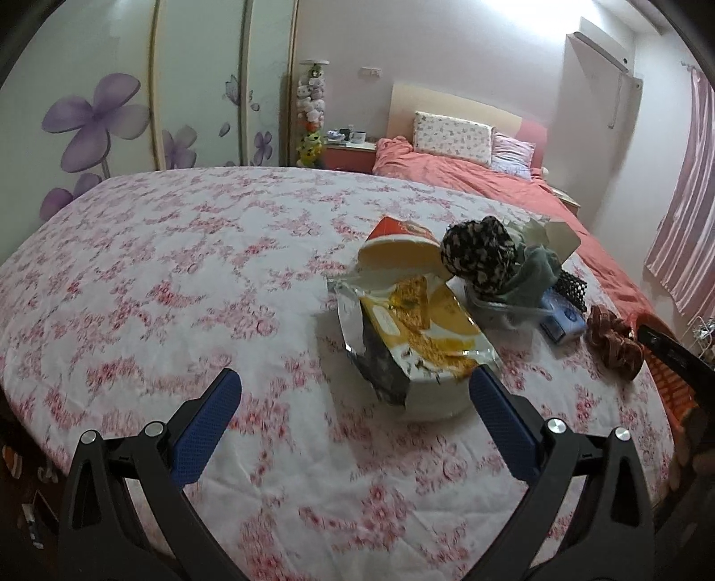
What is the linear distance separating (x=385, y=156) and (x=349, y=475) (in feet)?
6.234

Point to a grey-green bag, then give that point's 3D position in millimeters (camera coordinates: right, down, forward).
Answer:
[531,277], at (143, -11, 192)

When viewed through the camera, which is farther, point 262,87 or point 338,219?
point 262,87

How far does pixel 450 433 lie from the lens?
0.138m

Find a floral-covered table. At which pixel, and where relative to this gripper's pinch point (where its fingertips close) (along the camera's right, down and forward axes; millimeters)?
[156, 277], offset (-186, -48, 77)

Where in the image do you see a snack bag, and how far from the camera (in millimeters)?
[415,339], 141 millimeters

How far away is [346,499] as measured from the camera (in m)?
0.106

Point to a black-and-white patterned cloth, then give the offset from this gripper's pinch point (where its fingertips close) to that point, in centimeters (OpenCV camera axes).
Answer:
(478, 252), offset (9.1, -6.4, 5.9)

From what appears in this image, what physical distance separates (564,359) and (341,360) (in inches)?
7.61

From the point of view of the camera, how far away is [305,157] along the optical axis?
2.150 meters

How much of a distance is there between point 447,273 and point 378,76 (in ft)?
7.869

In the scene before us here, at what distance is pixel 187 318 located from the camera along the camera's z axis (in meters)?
0.179

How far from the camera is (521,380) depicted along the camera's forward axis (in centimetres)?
16.9

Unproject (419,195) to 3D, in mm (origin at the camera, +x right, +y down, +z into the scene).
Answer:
(102, -154, 418)

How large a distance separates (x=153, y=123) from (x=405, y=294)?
1123mm

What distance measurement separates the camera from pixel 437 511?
0.336ft

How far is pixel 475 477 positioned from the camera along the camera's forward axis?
0.383 feet

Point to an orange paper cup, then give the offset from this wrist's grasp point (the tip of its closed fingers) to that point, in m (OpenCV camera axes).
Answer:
[397,243], offset (0.032, -0.072, 0.078)

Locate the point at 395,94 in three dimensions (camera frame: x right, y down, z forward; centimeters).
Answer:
(32.1, -163.1, 183.5)

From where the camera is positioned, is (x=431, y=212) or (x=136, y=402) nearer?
(x=136, y=402)

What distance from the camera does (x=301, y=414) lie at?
0.140 meters

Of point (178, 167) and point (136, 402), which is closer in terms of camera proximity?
point (136, 402)
